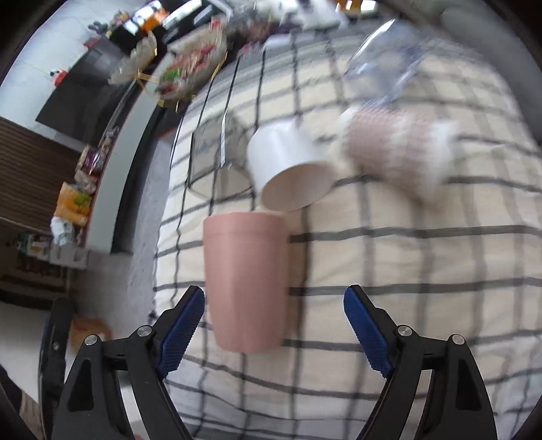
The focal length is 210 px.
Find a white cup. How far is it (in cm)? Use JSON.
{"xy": [292, 174], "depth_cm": 14.7}
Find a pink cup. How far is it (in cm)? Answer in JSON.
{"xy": [245, 246], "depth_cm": 14.0}
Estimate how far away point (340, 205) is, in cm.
18.2
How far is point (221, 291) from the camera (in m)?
0.141
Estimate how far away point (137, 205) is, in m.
1.336
